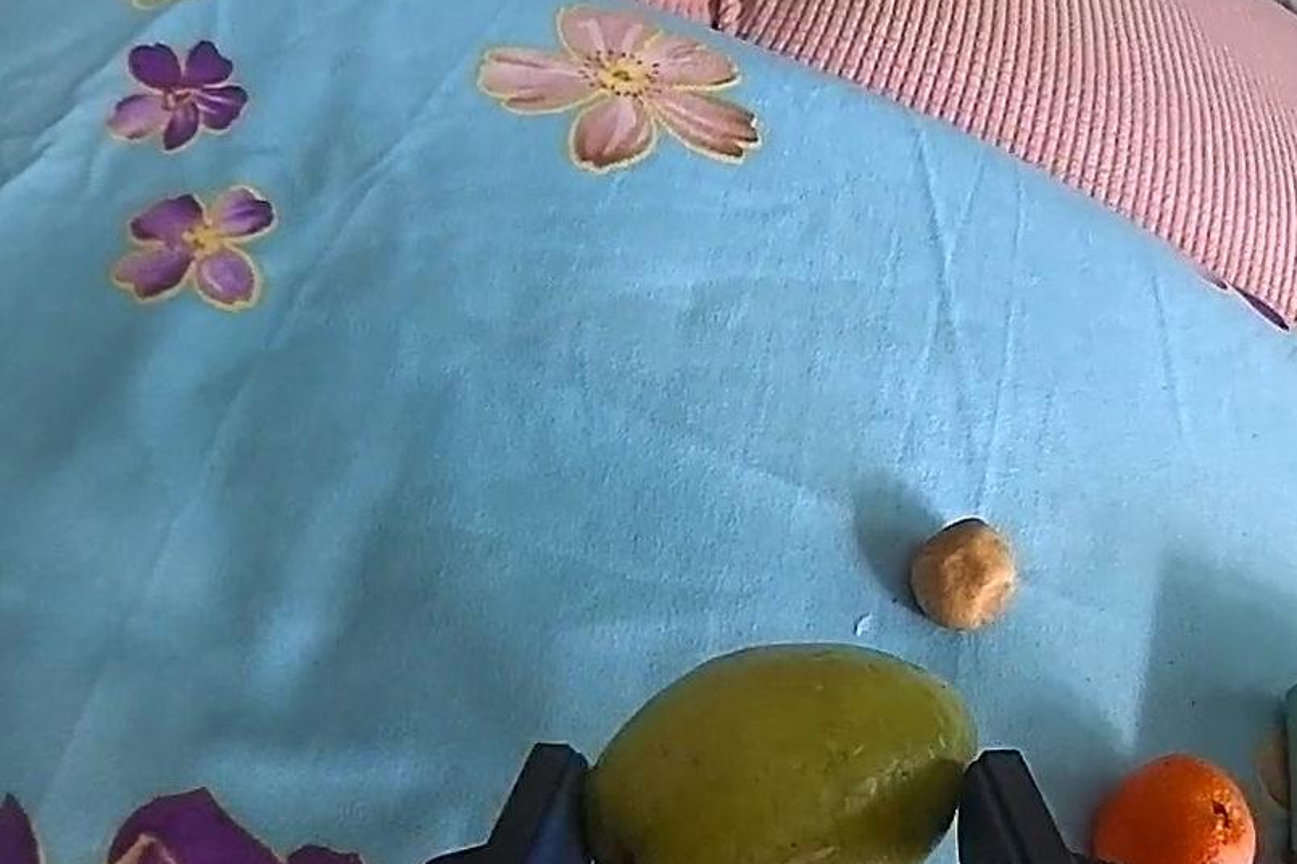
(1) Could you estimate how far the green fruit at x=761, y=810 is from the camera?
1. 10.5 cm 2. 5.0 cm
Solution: 1
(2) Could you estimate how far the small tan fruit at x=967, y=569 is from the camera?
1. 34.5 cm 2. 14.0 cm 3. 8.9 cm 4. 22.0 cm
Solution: 4
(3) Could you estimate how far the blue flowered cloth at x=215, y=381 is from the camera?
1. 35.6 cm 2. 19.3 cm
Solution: 2
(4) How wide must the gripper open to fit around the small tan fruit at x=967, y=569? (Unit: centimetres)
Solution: 2.5 cm.
